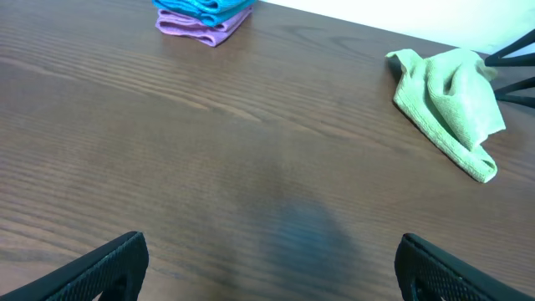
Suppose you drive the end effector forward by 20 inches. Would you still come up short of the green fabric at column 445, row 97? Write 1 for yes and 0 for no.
0

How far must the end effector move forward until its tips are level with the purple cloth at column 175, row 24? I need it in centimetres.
The purple cloth at column 175, row 24 is 37.8 centimetres ahead.

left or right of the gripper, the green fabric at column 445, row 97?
Right, judging by the image.

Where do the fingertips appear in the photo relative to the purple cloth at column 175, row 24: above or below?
In the photo, the fingertips are below the purple cloth at column 175, row 24.

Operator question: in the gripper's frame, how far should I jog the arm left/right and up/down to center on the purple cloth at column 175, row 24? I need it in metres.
Shift 0.142 metres left and 0.064 metres up.

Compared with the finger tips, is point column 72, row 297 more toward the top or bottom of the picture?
Point column 72, row 297 is nearer the bottom of the picture than the finger tips.

